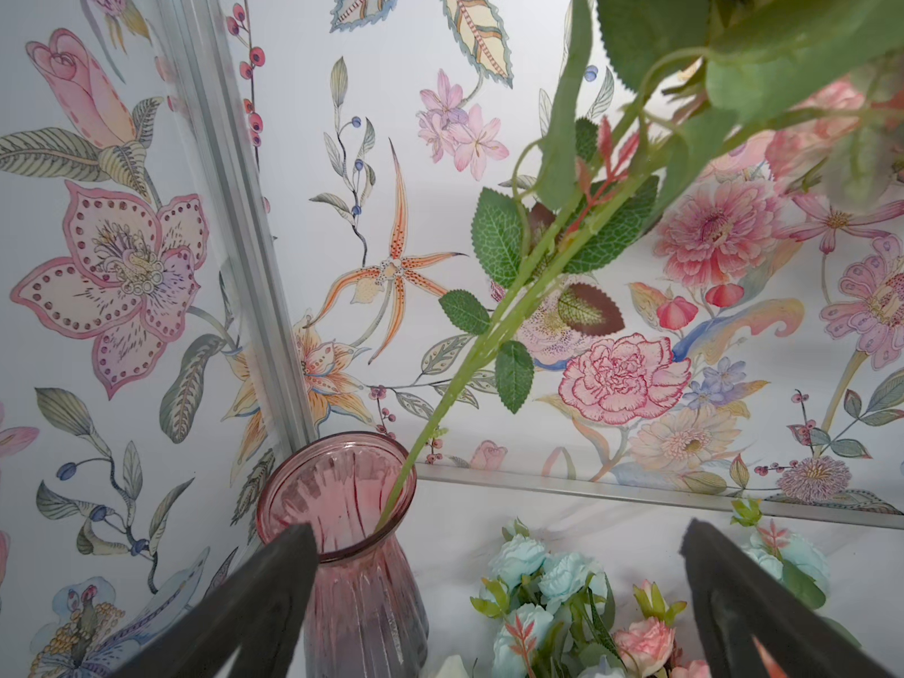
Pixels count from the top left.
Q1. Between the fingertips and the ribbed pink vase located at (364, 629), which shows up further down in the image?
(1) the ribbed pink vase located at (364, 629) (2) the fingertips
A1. 1

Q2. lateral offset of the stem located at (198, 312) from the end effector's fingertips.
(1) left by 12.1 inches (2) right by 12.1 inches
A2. 1

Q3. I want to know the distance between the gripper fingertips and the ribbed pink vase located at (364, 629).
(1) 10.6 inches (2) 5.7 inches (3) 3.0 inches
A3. 1

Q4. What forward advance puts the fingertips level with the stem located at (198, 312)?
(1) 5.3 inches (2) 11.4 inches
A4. 2

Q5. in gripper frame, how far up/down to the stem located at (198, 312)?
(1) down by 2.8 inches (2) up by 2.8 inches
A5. 1

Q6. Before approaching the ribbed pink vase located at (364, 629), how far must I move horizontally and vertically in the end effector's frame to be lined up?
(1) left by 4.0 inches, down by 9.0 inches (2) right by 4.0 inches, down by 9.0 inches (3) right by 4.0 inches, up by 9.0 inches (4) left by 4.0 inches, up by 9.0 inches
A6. 1

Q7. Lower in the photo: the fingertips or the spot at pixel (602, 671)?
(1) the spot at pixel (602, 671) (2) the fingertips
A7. 1

